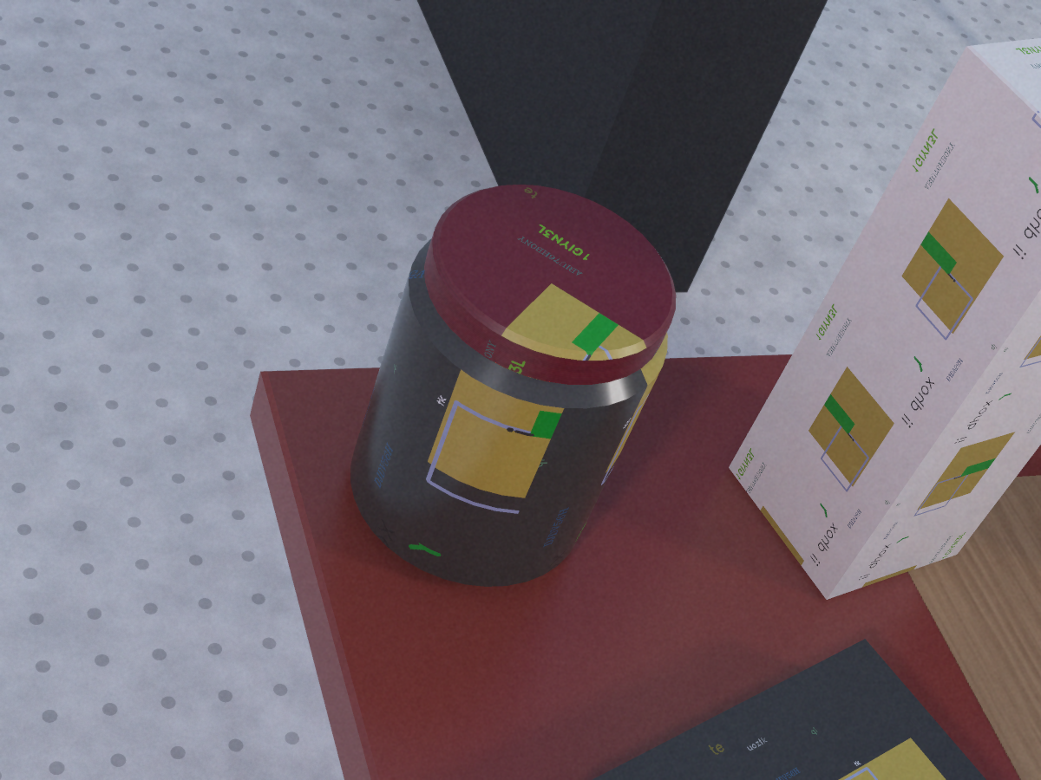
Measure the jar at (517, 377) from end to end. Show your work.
Physical size: about 14.0 cm
Edge pixels: (454, 581), (574, 194)
Apparent size = sqrt((574 - 454)^2 + (581 - 194)^2) = 405 px
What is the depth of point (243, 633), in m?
1.334
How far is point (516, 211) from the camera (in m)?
0.526
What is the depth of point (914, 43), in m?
2.370
